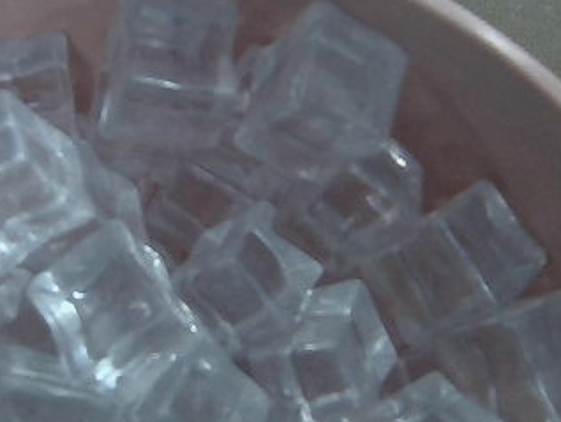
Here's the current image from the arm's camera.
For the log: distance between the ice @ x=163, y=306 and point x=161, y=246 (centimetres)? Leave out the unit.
1.5
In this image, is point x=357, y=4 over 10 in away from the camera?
no
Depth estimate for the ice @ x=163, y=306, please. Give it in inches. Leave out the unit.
6.2
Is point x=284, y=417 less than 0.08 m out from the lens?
no
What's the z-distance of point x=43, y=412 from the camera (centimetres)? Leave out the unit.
15.5
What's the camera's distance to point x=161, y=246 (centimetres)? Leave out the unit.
16.8
